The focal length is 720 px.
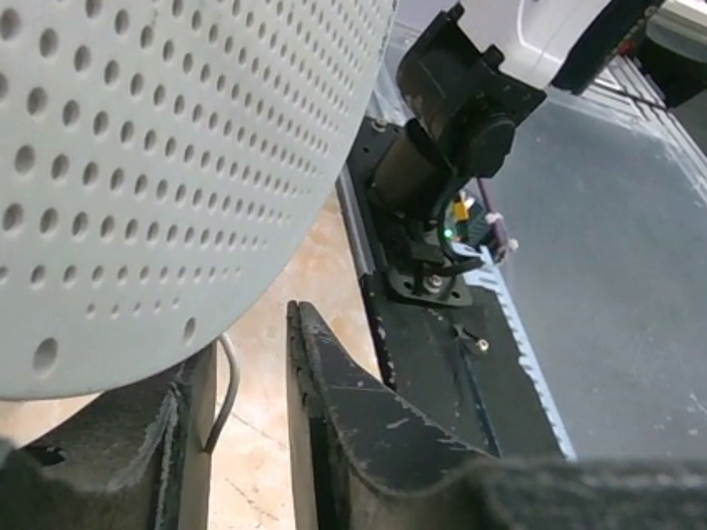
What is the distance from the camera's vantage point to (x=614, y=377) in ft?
1.88

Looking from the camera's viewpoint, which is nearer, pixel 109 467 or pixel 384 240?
pixel 109 467

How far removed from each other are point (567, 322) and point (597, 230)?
16.3 centimetres

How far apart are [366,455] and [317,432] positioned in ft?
0.04

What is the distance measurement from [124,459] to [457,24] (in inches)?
17.41

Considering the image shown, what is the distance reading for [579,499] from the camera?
34 mm

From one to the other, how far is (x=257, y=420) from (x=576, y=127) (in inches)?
24.19

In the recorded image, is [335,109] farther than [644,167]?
No

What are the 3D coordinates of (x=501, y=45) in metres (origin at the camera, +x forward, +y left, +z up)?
(0.447, -0.088, 0.133)

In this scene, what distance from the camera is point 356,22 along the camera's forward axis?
12.7cm

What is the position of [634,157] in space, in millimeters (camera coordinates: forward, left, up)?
(883, -322, 126)

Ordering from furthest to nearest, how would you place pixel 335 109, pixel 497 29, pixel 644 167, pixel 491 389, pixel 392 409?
pixel 644 167 > pixel 491 389 > pixel 497 29 > pixel 335 109 > pixel 392 409

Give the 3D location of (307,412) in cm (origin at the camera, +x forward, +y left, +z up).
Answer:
(9.1, 0.6, -1.8)

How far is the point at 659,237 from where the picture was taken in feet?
2.53

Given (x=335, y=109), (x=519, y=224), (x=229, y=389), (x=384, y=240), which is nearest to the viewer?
(x=335, y=109)

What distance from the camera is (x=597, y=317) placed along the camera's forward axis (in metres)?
0.62

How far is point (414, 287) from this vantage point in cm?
51.3

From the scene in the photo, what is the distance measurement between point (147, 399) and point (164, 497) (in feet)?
0.11

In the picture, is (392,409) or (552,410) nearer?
(392,409)

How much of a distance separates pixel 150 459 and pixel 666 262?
74.6 cm

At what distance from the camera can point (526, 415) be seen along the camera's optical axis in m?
0.49

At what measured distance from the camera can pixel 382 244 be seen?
1.725 feet

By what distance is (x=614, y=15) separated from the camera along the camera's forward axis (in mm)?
821
